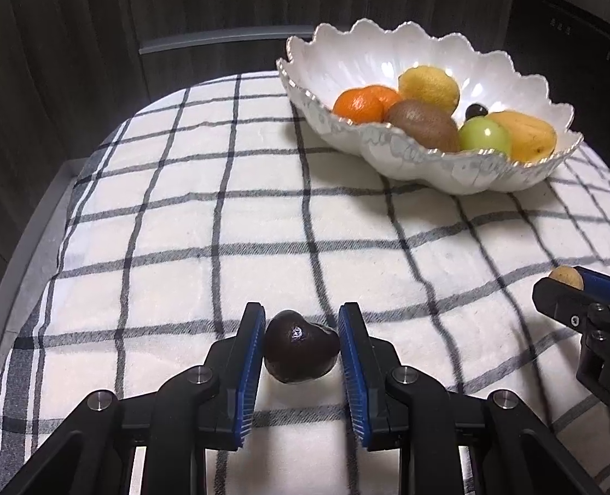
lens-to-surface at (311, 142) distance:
29.0cm
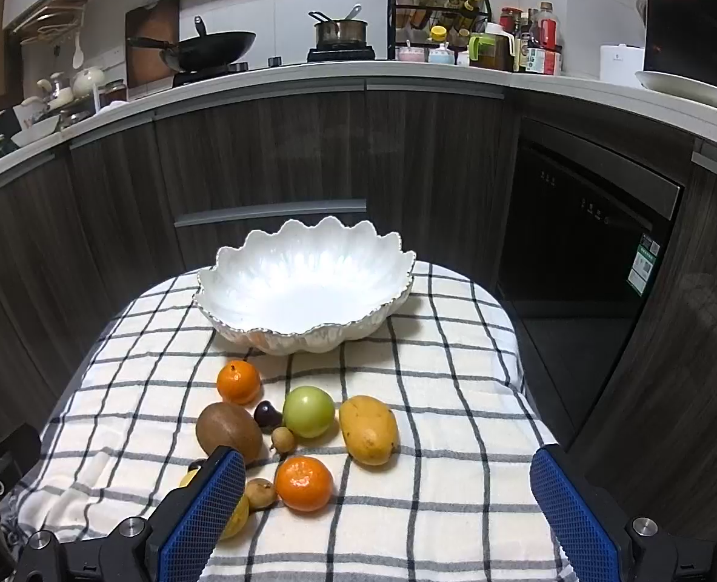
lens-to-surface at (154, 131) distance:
89.2cm
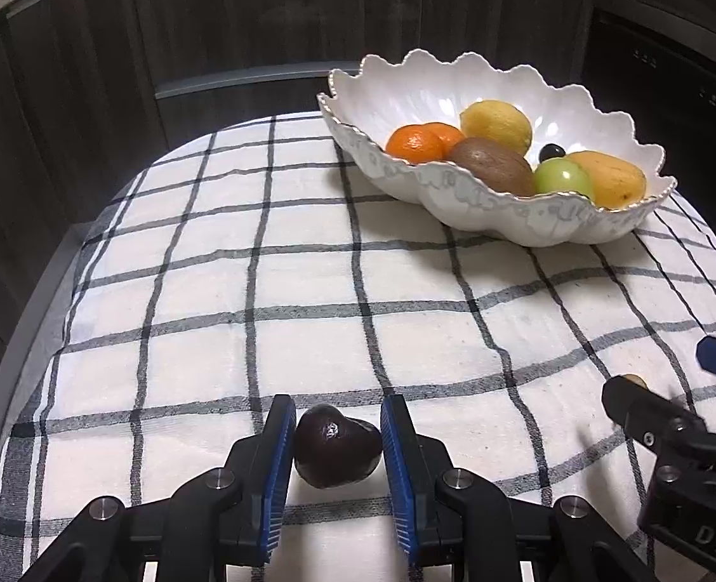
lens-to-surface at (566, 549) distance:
5.2cm
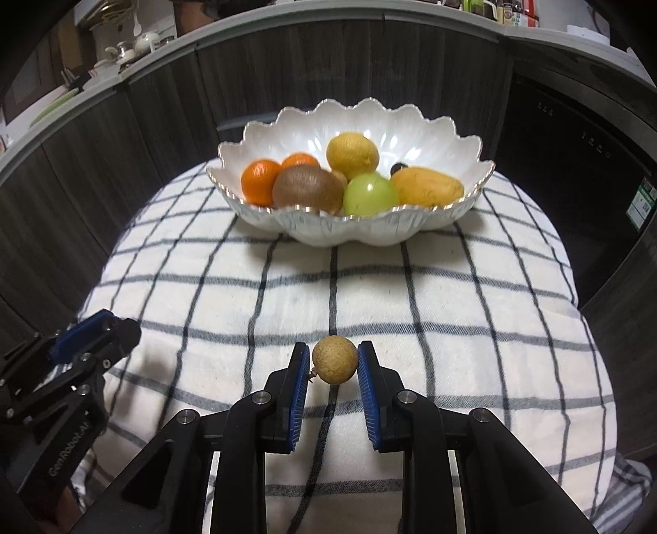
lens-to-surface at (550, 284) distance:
17.9cm
